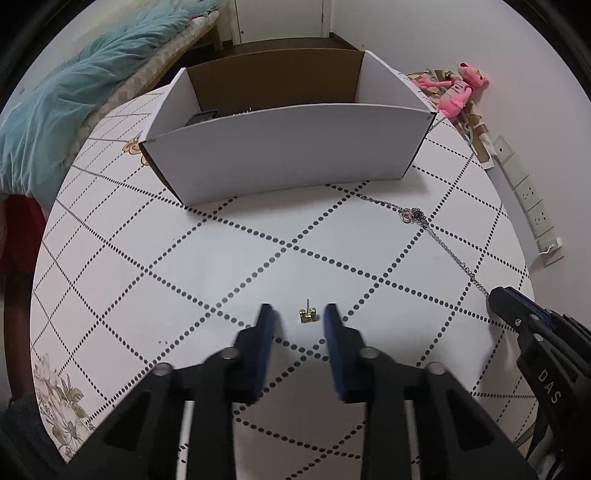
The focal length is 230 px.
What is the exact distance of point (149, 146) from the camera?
0.098 meters

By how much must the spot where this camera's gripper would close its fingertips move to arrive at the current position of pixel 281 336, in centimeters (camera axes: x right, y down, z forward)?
(-0.9, 1.5, -0.6)

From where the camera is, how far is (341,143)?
0.416 feet

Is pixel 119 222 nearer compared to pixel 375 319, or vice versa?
pixel 375 319

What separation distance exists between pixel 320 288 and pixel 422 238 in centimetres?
8.5

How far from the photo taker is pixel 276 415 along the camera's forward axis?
0.106 metres

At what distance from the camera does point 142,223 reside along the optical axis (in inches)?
6.12

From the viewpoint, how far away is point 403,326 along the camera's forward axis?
125mm

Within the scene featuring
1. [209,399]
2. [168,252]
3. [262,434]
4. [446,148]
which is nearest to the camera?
[209,399]

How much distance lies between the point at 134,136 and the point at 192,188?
18.3cm

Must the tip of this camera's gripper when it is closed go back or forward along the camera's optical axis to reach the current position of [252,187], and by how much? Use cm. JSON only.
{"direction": "forward", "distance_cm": 2.5}

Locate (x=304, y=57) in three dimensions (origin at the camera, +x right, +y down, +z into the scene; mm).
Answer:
(7, -180, 154)

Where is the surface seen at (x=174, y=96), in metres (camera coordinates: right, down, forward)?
(-0.095, -0.119, 0.125)

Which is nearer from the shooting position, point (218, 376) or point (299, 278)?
point (218, 376)

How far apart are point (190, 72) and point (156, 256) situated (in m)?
0.169

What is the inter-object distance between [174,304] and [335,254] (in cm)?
11.2

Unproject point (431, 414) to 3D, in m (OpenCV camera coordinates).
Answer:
(0.043, 0.052, 0.048)

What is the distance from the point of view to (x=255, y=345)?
0.085m

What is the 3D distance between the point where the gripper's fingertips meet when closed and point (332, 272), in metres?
0.032

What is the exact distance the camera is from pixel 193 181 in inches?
5.34

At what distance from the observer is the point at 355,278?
138 mm

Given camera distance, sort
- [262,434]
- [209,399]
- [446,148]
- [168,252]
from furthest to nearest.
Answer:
[446,148] > [168,252] > [262,434] > [209,399]

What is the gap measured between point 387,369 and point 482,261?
0.144m

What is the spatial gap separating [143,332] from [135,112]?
33.1 cm

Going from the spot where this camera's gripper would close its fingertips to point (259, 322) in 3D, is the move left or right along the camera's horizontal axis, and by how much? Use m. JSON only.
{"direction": "left", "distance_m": 0.018}

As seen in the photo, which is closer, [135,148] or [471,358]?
[471,358]

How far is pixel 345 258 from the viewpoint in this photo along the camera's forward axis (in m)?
0.143
